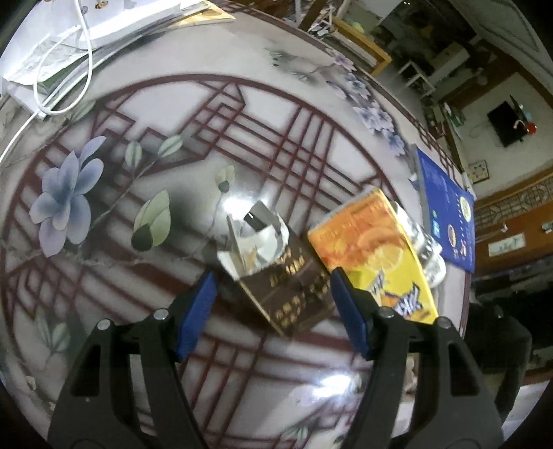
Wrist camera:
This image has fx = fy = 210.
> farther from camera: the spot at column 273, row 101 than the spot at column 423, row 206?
No
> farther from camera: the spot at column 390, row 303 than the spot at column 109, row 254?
Yes
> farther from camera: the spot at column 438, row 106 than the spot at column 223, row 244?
Yes
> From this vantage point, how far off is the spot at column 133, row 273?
4.1 in
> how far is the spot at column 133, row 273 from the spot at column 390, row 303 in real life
6.6 in
